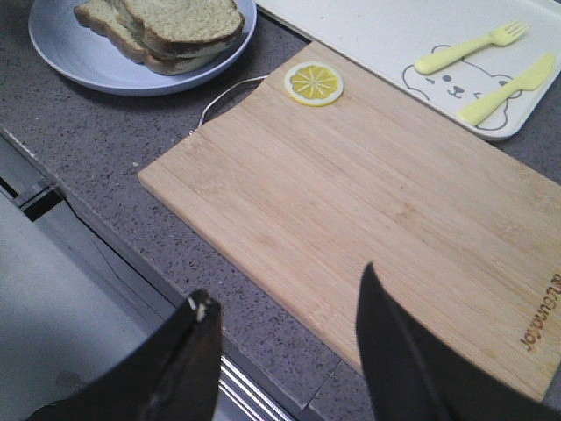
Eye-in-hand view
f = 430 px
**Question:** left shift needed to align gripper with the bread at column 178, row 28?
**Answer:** Yes.

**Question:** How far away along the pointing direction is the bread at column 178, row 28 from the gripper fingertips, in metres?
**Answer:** 0.333 metres.

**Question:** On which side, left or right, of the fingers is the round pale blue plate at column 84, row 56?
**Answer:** Left.

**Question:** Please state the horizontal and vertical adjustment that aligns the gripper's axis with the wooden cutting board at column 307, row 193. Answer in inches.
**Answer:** 0.8 inches right, then 1.9 inches down.

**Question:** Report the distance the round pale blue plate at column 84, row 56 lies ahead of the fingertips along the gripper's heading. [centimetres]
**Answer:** 36.8 centimetres.

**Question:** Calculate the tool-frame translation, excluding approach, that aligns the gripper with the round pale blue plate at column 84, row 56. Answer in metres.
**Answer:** 0.203 metres left, then 0.052 metres up.

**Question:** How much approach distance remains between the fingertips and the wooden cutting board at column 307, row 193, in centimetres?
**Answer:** 23.9 centimetres.

